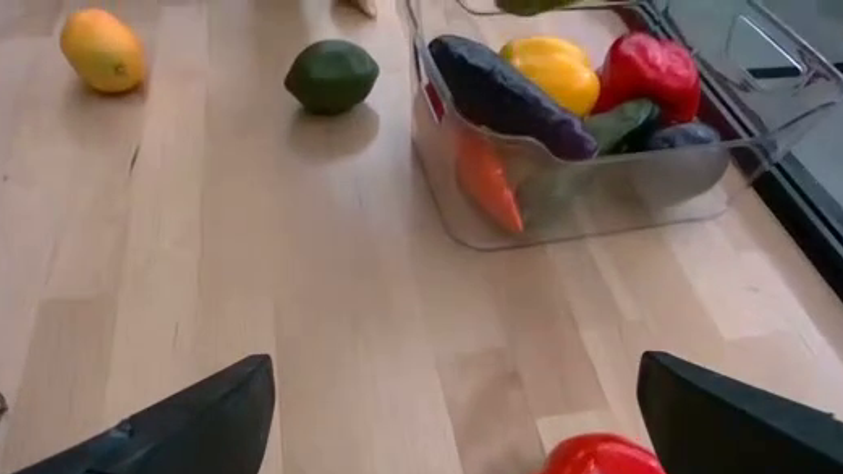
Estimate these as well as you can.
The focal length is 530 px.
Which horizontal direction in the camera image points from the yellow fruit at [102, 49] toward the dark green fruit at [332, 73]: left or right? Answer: Right.
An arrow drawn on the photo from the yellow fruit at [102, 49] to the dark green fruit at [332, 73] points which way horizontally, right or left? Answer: Right.
